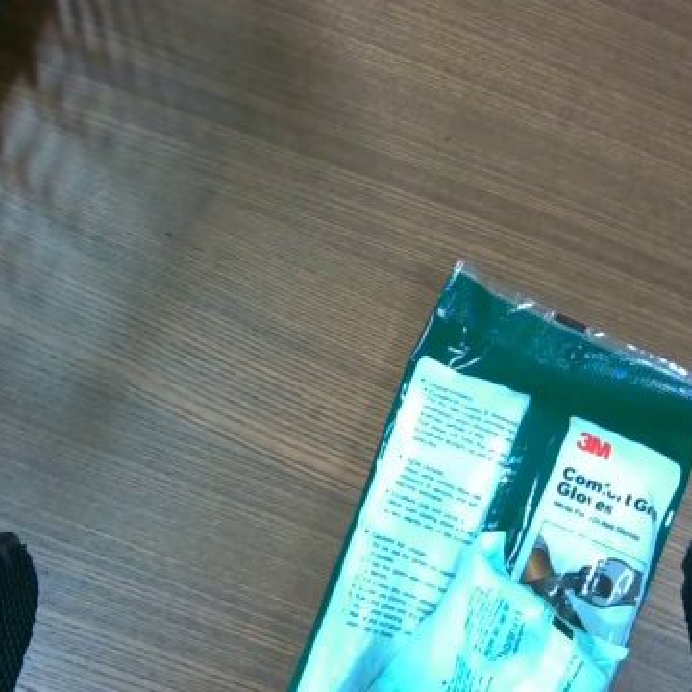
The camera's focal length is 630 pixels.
Input: What's the range from the camera to the long green packet at (537, 450)? (Unit: cm)
Output: 26.8
Input: Find the left/right offset of the long green packet at (537, 450) relative to the tips of the gripper. (Unit: cm) Positive means right.
Output: 7.6
